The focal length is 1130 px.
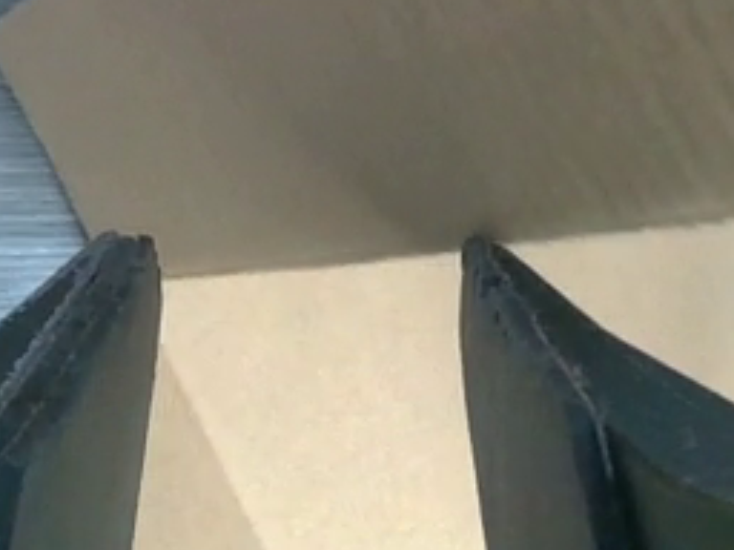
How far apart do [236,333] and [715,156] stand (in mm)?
179

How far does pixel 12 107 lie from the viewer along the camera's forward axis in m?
0.230

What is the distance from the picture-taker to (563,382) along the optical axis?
0.317ft

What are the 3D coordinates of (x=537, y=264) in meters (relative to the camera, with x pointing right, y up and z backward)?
(0.050, 0.004, -0.334)

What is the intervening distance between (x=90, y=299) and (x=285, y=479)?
173mm

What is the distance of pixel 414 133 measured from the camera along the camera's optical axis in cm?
14.0

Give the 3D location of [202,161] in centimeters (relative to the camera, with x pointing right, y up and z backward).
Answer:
(-2.8, 1.9, -18.8)

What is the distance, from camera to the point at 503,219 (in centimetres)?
13.9

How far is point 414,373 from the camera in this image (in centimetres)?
30.8

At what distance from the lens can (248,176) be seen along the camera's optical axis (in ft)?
0.589

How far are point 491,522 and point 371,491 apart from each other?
6.93 inches

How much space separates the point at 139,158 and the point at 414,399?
0.129 m

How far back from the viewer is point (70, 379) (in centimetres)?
9.9

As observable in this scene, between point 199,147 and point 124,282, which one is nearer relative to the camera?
point 124,282

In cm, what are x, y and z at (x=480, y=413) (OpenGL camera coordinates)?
(1.3, -1.6, -13.7)

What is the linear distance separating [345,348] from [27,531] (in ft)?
0.681

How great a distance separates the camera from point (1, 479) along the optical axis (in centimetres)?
8.0

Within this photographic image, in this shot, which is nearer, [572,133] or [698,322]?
[572,133]

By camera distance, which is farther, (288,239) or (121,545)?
(288,239)

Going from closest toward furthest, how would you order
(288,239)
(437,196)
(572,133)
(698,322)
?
(572,133) < (437,196) < (288,239) < (698,322)

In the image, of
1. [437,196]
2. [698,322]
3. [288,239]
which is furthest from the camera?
[698,322]

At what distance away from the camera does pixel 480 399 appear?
13.7 cm

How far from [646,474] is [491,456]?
0.056 metres
